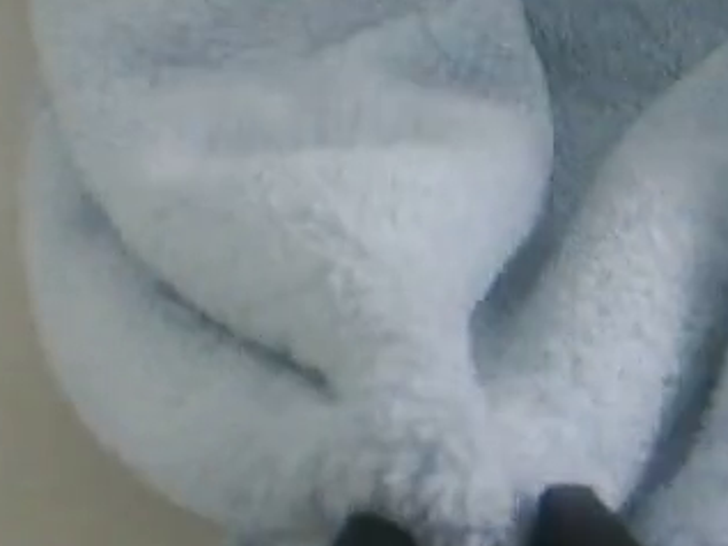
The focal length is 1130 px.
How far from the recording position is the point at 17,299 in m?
0.262

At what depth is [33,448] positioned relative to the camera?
0.842 feet

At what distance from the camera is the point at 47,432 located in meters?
0.257

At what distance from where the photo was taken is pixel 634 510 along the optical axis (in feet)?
0.476

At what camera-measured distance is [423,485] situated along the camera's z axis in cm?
11.7

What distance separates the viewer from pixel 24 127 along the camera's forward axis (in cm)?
27.1
